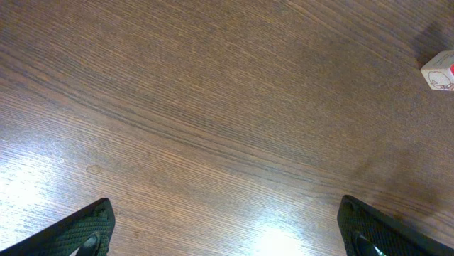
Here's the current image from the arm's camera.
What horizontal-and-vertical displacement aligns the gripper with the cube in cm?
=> Right by 21.4 centimeters and up by 2.3 centimeters
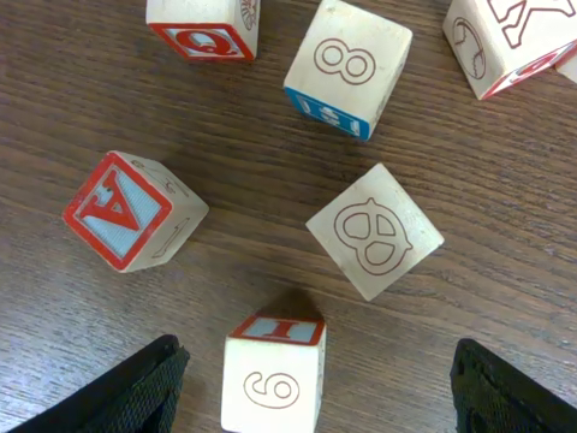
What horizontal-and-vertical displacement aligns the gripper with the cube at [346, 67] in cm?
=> Right by 1.0 centimeters and up by 6.2 centimeters
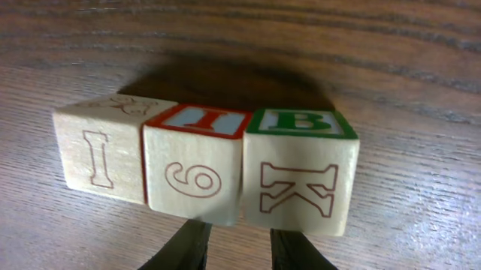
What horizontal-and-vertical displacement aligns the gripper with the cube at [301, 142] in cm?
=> Right by 1.7 centimeters and up by 4.3 centimeters
